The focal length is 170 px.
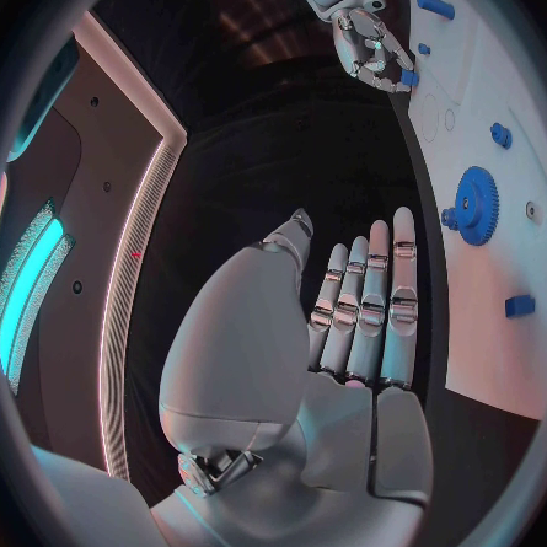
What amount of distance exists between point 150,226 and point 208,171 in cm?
62.3

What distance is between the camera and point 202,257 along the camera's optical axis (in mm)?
850

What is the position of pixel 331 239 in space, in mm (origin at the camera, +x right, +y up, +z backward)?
(219, 106, -605)

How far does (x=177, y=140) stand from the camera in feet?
4.314

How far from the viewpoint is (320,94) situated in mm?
855

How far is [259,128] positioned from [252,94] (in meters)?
0.452

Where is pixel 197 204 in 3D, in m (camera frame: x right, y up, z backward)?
(-0.499, 0.357, -0.990)

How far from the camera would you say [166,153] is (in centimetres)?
123.5

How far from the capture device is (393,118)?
605 millimetres

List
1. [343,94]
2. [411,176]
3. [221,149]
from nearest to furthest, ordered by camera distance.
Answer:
[411,176]
[343,94]
[221,149]

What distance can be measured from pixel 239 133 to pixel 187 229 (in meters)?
0.661

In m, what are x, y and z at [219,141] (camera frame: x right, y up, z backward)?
(-0.432, 0.820, -1.114)

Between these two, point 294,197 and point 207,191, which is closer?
point 294,197

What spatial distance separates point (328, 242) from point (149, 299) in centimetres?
115.4

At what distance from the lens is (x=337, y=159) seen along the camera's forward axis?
0.678m

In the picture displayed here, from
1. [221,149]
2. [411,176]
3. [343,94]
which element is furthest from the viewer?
[221,149]

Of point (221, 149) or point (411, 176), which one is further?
point (221, 149)

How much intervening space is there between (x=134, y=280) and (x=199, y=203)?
2.383 feet

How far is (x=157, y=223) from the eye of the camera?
3.809 ft

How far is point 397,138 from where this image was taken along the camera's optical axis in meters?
0.580

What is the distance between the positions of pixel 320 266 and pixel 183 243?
814mm

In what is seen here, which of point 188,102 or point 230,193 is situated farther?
point 188,102

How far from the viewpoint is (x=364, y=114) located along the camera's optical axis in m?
0.681
